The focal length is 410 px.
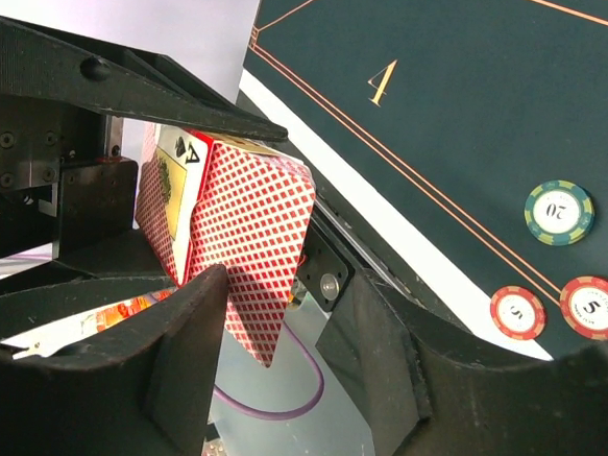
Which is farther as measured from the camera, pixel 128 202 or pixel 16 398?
pixel 128 202

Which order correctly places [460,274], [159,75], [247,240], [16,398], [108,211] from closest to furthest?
[16,398]
[247,240]
[159,75]
[108,211]
[460,274]

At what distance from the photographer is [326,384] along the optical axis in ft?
1.607

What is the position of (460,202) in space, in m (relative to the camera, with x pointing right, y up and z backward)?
(0.127, 0.020, -0.333)

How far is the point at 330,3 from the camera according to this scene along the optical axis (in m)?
0.441

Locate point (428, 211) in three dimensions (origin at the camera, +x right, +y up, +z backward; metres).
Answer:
(0.108, 0.015, -0.359)

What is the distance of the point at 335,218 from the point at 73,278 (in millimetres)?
332

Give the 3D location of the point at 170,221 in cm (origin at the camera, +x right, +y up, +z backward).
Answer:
(-5.8, 0.3, -17.8)

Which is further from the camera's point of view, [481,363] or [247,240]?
[247,240]

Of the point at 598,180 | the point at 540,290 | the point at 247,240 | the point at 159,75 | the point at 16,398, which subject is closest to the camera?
the point at 16,398

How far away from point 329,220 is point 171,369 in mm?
408

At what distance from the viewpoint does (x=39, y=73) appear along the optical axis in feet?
0.424

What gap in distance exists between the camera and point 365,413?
435 millimetres

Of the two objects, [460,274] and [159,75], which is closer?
[159,75]

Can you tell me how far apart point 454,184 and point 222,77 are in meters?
0.441

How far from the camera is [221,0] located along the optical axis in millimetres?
565

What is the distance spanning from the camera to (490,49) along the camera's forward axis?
0.304 meters

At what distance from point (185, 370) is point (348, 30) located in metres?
0.414

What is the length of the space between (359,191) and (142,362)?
37.5 centimetres

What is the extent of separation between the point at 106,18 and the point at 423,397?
59.7cm

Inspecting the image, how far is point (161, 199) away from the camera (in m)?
0.189

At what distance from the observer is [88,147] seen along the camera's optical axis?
0.194 meters

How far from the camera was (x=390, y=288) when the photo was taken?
0.120 m
